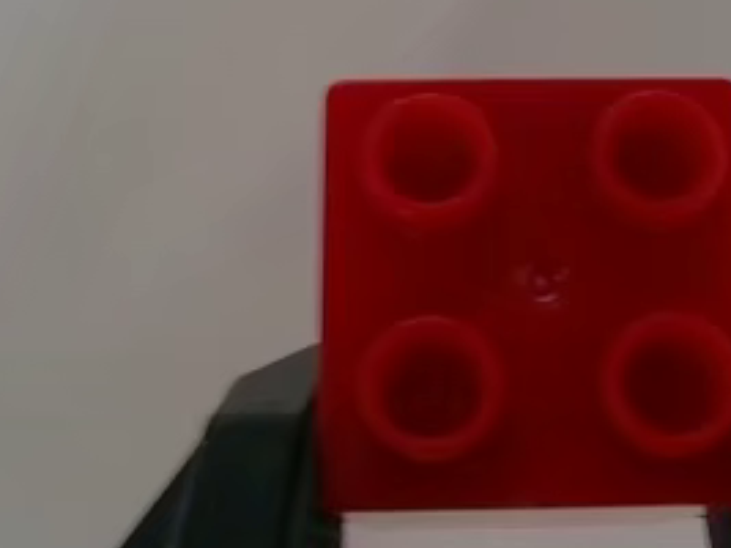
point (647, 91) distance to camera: 7.7 cm
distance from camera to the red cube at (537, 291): 7.6 cm
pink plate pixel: no pink plate in this image
